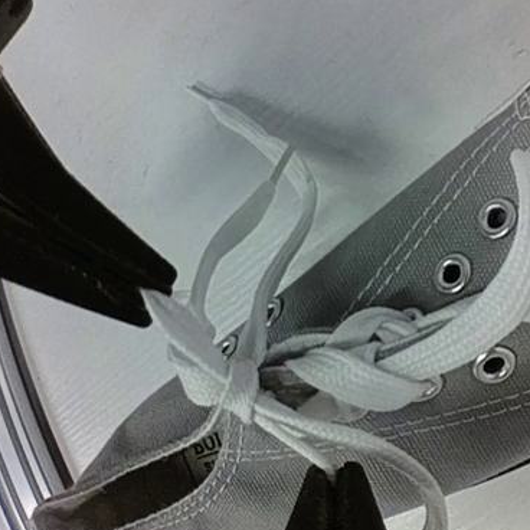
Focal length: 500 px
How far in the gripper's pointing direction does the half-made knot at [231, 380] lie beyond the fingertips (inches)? 0.3
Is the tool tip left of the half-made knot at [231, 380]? no
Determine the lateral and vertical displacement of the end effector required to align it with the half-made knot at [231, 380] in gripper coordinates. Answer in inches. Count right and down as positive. -0.9, -0.8
